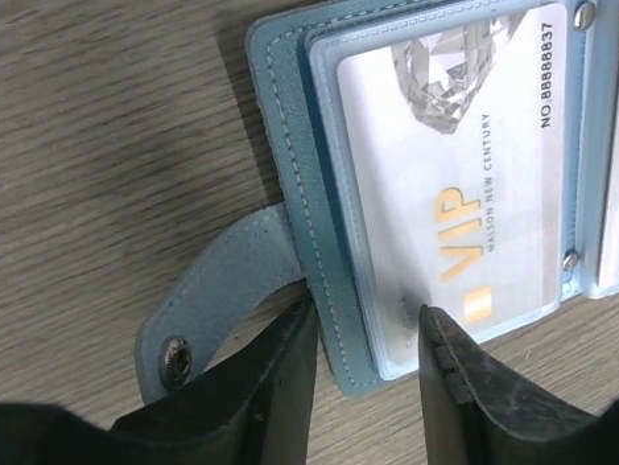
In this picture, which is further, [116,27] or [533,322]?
[533,322]

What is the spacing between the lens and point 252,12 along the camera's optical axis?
0.117m

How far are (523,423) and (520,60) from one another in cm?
8.7

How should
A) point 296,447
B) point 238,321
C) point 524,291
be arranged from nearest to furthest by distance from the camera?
point 296,447, point 238,321, point 524,291

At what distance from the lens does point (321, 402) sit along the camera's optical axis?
167mm

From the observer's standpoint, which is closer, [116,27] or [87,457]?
[87,457]

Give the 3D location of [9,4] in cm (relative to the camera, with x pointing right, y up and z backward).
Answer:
(-5.2, 4.0, -10.7)

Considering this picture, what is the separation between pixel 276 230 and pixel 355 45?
4.6 centimetres

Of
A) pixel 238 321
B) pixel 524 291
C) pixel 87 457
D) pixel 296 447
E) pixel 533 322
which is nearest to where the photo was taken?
pixel 87 457

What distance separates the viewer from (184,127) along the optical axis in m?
0.123

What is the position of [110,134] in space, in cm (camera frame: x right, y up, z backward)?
(-4.0, 2.0, -12.0)

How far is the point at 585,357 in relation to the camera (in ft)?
0.640

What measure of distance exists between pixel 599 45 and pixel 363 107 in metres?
0.062

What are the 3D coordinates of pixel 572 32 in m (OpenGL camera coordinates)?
(0.061, 0.047, -0.127)

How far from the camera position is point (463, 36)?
0.390 feet

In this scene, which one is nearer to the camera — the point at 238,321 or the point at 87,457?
the point at 87,457

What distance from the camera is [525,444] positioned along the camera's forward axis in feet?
0.135

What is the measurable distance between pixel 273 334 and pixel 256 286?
22mm

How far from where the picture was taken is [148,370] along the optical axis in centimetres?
10.8

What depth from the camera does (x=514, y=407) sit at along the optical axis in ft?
0.249

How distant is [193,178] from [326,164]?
29 mm

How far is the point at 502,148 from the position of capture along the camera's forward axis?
0.133 metres

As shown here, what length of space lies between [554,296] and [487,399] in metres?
0.094
